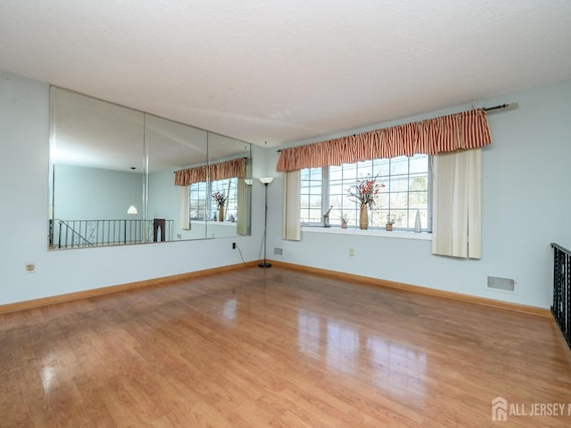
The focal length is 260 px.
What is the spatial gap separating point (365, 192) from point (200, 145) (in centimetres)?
295

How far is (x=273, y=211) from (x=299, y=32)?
3.83 metres

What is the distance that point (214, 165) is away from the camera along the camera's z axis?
15.9 ft

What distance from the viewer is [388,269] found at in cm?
412

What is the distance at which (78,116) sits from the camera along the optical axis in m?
3.25

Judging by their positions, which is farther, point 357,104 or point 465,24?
point 357,104

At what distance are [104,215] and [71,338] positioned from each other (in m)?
1.75

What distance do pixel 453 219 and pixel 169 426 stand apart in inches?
146

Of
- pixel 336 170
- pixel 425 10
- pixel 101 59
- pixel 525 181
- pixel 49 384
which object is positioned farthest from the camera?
pixel 336 170

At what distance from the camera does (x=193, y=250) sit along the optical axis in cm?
450

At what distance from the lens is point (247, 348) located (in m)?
2.15

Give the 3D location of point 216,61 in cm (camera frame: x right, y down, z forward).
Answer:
(-67, -147, 253)

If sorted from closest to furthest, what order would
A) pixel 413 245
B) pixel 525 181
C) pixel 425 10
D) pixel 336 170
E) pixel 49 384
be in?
pixel 49 384 < pixel 425 10 < pixel 525 181 < pixel 413 245 < pixel 336 170

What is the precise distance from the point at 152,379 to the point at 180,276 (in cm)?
270

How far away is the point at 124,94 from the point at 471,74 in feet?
13.0

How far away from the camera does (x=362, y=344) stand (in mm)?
2281

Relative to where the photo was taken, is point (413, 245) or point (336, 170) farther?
point (336, 170)

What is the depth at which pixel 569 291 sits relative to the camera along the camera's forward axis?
238 cm

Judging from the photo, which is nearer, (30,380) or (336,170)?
(30,380)

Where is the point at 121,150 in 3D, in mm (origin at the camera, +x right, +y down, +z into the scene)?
(-2404, -929, 3770)

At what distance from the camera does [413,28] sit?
209 centimetres

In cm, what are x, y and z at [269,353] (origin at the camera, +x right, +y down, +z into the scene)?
(-13, 110, 208)

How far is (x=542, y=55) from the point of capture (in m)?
2.47
